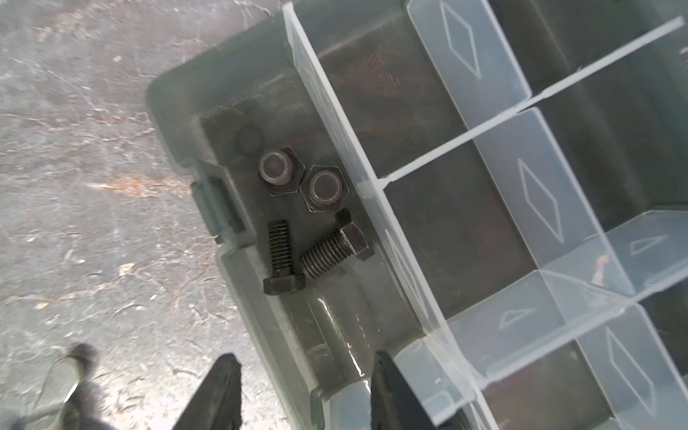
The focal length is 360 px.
### Tell me the distance from the camera to the spot at column 275, row 131.
[a] 7.2 inches
[b] 3.3 inches
[c] 33.2 inches
[d] 15.4 inches
[a]

### Ranking the spot at column 109, row 204 and the spot at column 234, row 288 by distance from the camera, which comes out farther?
[a] the spot at column 234, row 288
[b] the spot at column 109, row 204
[b]

### How far is the spot at column 333, row 332 located from the spot at column 234, row 288?
[a] 0.7 inches
[b] 5.4 inches
[c] 2.7 inches
[d] 1.4 inches
[c]

### From where this photo was taken, how far away is the spot at column 333, row 332?
[a] 13.8 inches
[b] 7.4 inches
[c] 3.9 inches
[d] 2.1 inches
[b]

### What's the distance between the spot at column 515, row 301 and the spot at column 275, row 131?
[a] 5.4 inches
[b] 10.5 inches
[c] 20.5 inches
[d] 40.1 inches
[a]

### Estimate depth: the spot at column 515, row 301.
[a] 4.8 inches
[b] 6.9 inches
[b]

